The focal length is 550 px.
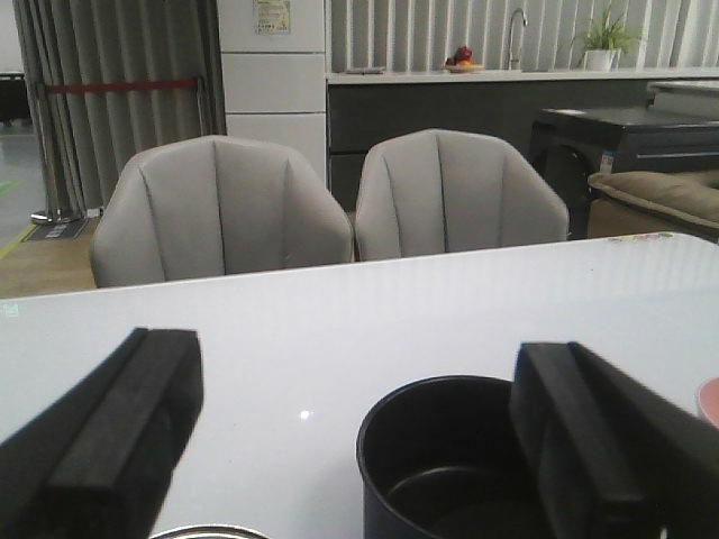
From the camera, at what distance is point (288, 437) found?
0.512 meters

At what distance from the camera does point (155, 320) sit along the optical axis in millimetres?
732

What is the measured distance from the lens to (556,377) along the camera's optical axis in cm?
9.5

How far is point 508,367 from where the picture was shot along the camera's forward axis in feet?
2.053

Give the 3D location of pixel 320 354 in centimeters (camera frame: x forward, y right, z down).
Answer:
(65.3, -4.7, 13.0)

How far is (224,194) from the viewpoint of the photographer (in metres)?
1.154

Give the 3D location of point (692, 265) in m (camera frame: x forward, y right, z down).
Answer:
(0.918, 0.548, 0.035)

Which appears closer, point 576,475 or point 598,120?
point 576,475

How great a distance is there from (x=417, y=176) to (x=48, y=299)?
0.772m

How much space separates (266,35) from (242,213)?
7.478 feet

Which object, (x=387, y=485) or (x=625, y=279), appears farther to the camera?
(x=625, y=279)

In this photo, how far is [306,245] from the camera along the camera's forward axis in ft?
3.717

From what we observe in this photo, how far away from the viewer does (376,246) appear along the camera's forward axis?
1.144m

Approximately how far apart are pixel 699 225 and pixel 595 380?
1718mm

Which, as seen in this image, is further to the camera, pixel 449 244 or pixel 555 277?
pixel 449 244

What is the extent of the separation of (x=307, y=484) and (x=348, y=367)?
18.3cm

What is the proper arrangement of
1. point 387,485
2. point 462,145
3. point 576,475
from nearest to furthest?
1. point 576,475
2. point 387,485
3. point 462,145

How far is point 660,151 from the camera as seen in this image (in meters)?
1.990

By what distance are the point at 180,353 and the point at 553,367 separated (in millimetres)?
66

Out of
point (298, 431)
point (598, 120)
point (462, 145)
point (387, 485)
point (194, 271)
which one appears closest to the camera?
point (387, 485)

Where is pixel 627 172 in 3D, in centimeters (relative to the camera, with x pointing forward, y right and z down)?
(198.7, 95.5, -25.9)

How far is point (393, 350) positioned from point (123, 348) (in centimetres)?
57.8

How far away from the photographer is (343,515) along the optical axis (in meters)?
0.425
